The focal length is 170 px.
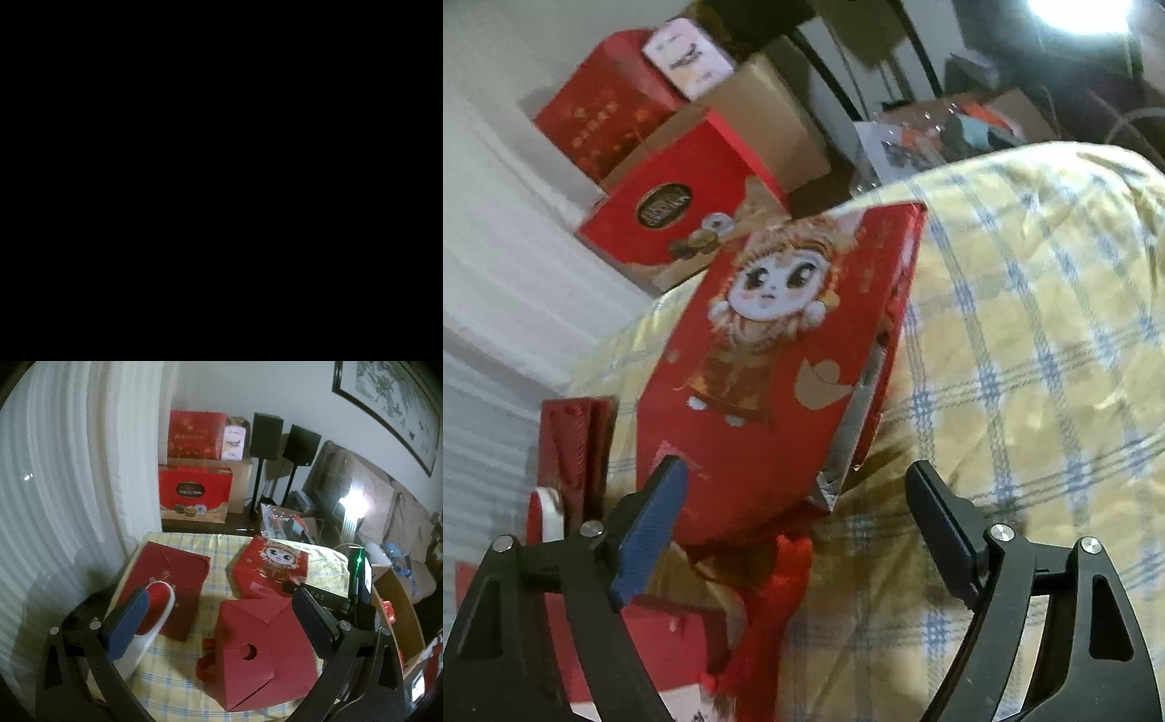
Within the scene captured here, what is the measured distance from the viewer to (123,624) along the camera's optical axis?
7.1 cm

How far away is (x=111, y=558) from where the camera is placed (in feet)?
1.455

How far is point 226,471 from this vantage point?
642 millimetres

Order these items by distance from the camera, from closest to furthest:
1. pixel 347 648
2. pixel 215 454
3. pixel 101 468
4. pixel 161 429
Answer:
pixel 347 648
pixel 101 468
pixel 161 429
pixel 215 454

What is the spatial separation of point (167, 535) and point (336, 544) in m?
0.697

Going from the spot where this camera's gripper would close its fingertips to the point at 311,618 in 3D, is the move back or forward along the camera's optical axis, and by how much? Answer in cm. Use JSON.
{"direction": "back", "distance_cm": 5.3}

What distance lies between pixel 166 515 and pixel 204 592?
1.693 feet

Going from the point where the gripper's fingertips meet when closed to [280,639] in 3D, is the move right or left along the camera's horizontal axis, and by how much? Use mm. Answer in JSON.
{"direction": "right", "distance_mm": 62}

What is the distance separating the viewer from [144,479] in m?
0.461

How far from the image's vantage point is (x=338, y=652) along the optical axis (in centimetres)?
4.6

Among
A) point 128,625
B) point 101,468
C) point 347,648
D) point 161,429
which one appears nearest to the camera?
point 347,648

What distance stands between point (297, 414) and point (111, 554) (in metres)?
1.211

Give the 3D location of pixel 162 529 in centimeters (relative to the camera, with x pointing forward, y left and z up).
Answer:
(72.3, 25.4, 4.6)

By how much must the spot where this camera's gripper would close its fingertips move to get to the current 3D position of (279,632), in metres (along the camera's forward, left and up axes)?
(0.022, -0.062, -0.061)

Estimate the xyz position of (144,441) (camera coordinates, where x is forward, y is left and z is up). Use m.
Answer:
(0.400, 0.216, 0.282)

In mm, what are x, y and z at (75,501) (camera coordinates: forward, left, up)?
(277, 327, 85)

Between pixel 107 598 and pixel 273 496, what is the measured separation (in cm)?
116.8

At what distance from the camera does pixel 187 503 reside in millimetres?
702

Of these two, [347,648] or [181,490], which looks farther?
[181,490]

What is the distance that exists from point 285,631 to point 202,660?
14.3 cm

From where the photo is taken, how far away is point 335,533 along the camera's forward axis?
26.90 inches

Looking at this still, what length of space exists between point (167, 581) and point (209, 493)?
0.462 m

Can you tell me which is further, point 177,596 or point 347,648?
point 177,596

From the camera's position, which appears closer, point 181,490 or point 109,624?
point 109,624

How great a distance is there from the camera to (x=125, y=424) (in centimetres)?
27.2

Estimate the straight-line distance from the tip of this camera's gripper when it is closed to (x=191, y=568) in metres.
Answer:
0.193

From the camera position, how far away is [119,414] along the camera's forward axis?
23.3 cm
